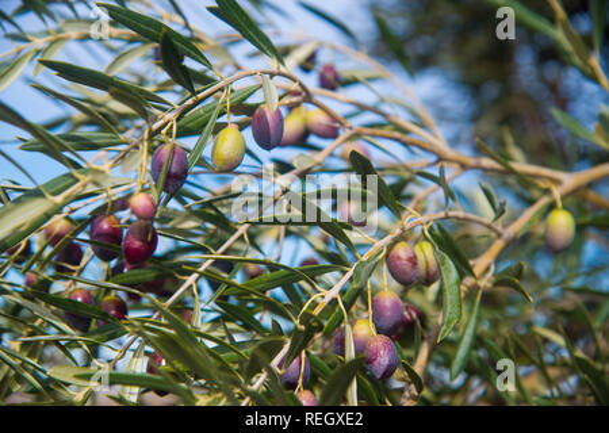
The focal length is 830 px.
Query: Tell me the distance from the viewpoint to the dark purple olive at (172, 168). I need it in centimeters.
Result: About 33.3 centimeters.
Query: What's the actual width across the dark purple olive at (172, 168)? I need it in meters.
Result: About 0.015 meters.
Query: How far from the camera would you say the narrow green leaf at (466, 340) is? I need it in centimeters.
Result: About 40.6 centimeters.
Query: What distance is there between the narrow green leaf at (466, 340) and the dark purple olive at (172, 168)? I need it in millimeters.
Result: About 171 millimeters.
